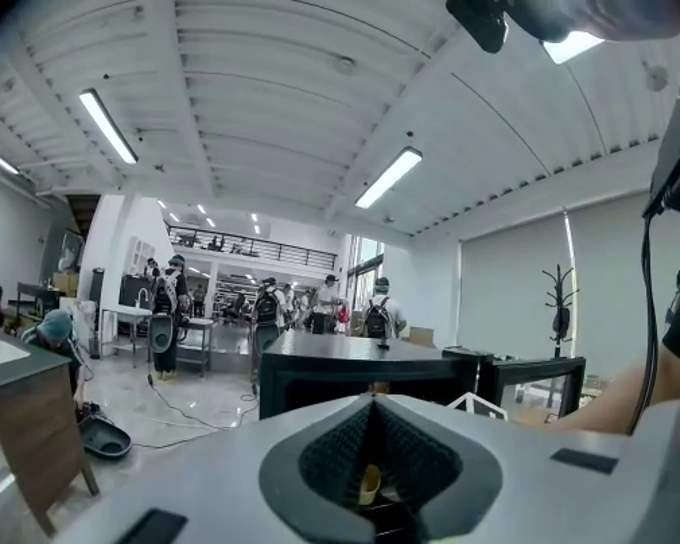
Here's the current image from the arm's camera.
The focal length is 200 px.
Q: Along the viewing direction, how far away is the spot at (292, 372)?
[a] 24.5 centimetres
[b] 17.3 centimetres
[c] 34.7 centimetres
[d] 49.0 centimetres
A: a
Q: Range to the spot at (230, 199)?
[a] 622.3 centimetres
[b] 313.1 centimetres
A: b
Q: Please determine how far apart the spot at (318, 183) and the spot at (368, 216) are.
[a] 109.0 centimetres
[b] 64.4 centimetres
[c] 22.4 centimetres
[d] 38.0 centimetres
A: a
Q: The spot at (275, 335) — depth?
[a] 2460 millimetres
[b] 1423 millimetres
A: a
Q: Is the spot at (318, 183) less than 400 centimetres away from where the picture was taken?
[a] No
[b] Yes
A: b
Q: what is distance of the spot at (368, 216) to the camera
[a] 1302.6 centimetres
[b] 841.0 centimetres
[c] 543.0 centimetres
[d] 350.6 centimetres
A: d
